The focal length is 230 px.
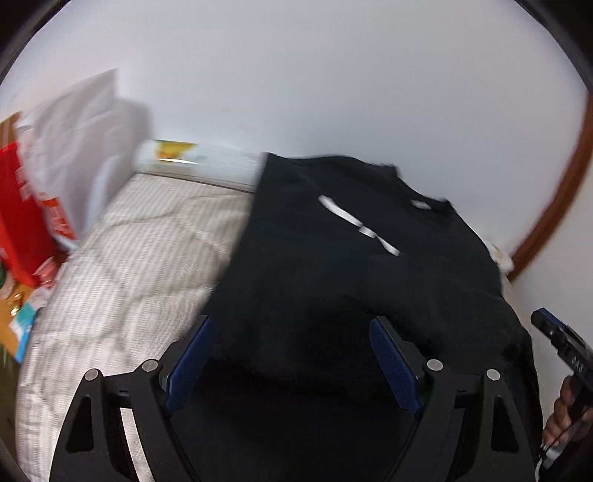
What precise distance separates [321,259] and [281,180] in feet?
0.356

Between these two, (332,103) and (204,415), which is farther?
(332,103)

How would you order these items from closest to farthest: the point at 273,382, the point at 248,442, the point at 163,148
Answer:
1. the point at 248,442
2. the point at 273,382
3. the point at 163,148

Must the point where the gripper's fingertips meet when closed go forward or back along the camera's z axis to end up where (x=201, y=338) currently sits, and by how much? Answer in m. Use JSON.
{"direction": "back", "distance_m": 0.037}

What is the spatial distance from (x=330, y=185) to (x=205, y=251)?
0.602 feet

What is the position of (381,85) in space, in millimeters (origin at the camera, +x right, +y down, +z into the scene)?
(129, -249, 247)

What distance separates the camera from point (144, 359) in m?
0.135

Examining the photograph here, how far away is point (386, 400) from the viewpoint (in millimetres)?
153

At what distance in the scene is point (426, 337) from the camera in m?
0.213

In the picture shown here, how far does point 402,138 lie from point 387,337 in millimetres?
338

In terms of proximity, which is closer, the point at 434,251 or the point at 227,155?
the point at 227,155

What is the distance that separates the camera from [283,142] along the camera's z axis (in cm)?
31.5

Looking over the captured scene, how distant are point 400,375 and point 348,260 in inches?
6.98

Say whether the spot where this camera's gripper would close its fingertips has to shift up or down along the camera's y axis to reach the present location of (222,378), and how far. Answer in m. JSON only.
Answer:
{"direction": "down", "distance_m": 0.052}

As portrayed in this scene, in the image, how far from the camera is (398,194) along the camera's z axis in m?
0.325

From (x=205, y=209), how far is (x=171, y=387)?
23.4cm

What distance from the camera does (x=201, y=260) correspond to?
8.44 inches

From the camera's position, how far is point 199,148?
276 mm

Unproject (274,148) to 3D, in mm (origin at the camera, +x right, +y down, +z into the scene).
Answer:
(-29, -165, 321)

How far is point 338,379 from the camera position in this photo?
0.515ft

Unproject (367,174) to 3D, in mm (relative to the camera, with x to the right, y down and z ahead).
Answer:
(109, -121, 312)

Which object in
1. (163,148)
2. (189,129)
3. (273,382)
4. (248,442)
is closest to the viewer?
(248,442)

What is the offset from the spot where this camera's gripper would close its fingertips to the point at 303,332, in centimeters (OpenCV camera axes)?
(0.8, 2.6, 4.6)

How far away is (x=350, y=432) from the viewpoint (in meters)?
0.132

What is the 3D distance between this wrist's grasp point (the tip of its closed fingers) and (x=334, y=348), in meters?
0.067

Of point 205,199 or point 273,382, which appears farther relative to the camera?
point 205,199

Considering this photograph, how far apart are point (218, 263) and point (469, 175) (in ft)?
1.545
